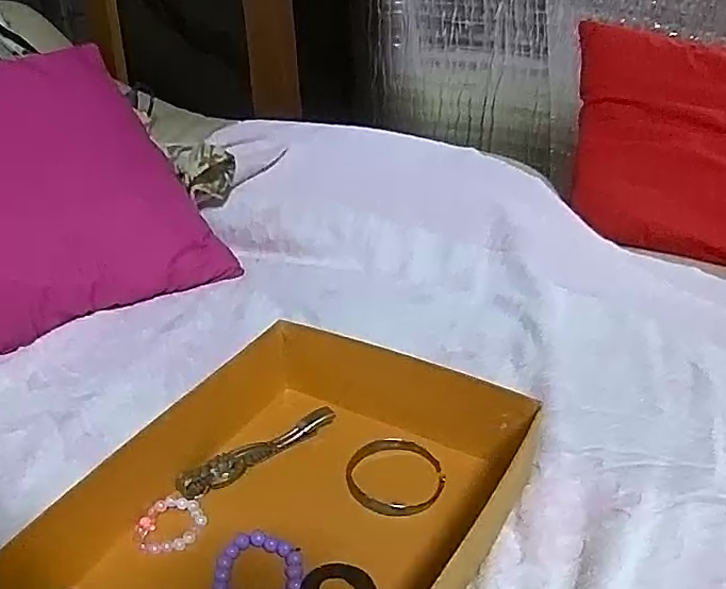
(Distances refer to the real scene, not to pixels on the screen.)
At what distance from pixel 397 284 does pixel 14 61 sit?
52.4 cm

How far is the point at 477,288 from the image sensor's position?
0.67m

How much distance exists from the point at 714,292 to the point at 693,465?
0.33m

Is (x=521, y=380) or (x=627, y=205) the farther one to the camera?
(x=627, y=205)

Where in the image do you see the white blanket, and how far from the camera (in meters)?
(718, 534), 0.357 meters

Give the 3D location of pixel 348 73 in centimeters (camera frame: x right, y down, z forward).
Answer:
(-1.5, -43.3, 123.3)

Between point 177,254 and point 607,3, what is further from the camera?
point 607,3

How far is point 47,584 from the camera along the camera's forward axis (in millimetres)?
313

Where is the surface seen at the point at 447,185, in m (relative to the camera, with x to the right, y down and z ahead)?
(0.104, -0.133, 0.784)

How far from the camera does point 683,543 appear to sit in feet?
1.16

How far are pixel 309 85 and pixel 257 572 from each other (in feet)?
3.10

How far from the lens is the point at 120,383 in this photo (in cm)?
51.1

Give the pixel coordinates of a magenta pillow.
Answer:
(14, 203)

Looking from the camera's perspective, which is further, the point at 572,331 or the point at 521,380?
the point at 572,331

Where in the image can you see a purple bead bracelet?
[257, 571]

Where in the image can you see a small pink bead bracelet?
[171,525]

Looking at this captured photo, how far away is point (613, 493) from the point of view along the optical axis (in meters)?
0.39

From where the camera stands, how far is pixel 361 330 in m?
0.58

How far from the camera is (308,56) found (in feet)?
3.61

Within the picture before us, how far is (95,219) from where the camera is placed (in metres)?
0.63

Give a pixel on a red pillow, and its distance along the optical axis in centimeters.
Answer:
(702, 161), 85.9 centimeters

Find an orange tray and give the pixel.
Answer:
(494, 475)

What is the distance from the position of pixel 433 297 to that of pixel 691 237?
445mm
